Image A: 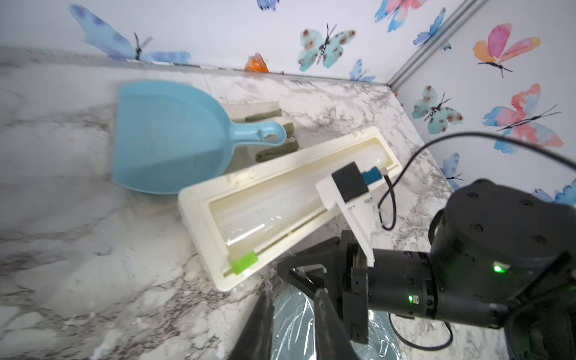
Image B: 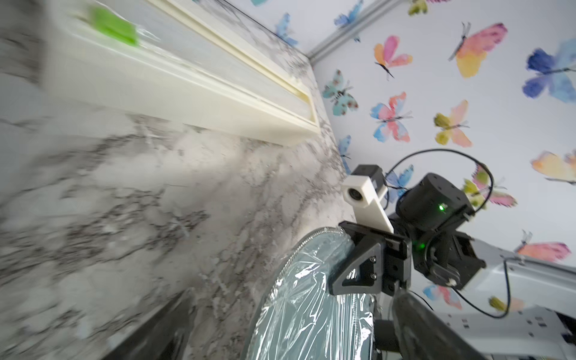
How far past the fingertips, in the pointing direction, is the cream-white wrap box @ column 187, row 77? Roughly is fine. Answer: Roughly 130 mm.
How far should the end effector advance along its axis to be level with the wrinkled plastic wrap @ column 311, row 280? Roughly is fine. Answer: About 58 mm.
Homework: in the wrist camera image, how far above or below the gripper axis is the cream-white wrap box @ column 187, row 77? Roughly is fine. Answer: Nudge it 86 mm up.
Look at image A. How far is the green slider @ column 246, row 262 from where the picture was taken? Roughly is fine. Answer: 185 mm, roughly.
